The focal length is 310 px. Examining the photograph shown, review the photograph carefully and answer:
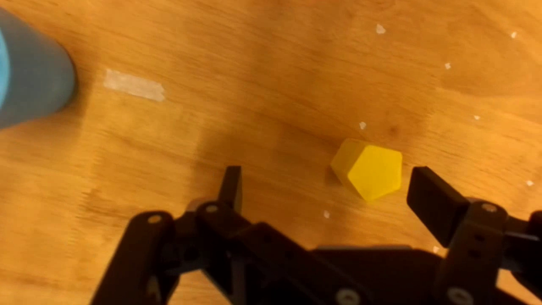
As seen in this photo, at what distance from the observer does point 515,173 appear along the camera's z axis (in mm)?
281

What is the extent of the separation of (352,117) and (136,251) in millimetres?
208

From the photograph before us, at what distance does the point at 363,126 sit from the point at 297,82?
0.066 m

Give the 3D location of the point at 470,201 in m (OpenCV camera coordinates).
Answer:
(0.079, 0.019, 0.124)

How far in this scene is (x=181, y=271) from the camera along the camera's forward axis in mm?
113

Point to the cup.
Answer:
[34,81]

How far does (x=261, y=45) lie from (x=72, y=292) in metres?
0.250

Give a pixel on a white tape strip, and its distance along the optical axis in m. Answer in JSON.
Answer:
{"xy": [134, 84], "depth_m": 0.237}

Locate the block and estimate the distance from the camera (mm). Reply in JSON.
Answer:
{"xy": [374, 172], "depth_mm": 215}

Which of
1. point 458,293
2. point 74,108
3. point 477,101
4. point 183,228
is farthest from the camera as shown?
point 477,101

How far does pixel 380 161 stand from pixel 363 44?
0.100m

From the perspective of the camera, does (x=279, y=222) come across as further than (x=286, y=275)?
Yes

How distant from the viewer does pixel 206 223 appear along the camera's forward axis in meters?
0.106

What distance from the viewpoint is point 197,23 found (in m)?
0.236

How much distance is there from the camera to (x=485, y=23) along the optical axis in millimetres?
258

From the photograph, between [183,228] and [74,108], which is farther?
[74,108]

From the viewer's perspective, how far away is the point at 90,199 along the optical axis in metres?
0.245

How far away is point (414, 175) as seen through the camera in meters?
0.157

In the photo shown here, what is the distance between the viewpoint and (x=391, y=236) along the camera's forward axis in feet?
0.910

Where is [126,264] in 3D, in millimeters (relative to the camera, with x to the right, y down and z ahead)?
(-40, 30, 86)
